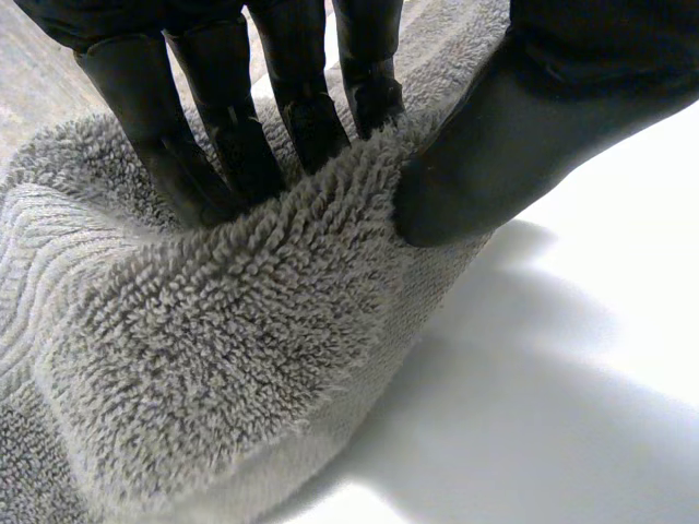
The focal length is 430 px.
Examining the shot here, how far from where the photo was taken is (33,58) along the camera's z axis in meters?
0.571

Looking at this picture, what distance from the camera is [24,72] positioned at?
1.864ft
